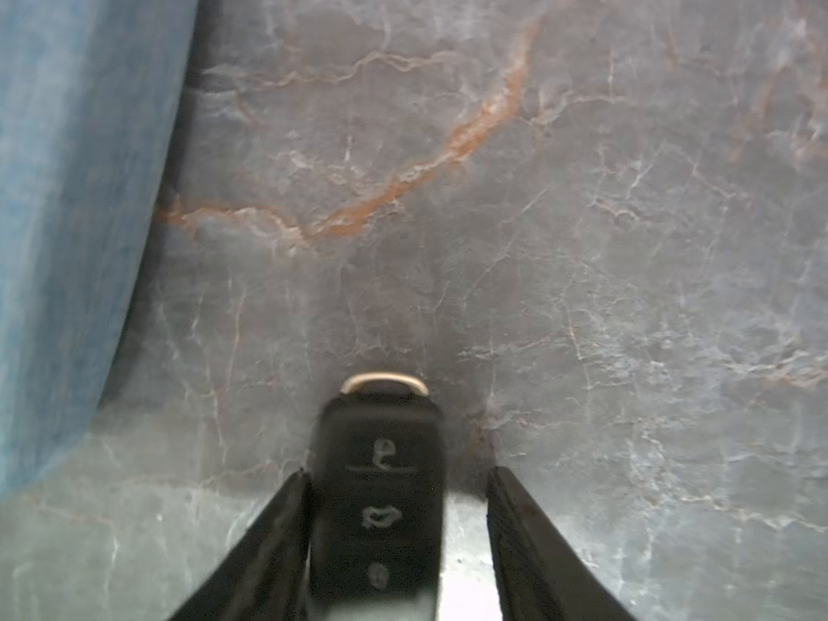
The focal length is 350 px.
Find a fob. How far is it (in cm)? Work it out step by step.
Location: (377, 471)
Edges: (313, 495), (443, 498)
Size in the image = sqrt((443 - 313)**2 + (498 - 495)**2) = 130 px
True size ~ 2.9 cm
Distance = focal length * true size / size in the image = 350 * 2.9 / 130 = 7.8 cm
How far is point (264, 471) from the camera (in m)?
0.10
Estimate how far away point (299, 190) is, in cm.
9.5
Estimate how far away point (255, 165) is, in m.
0.10
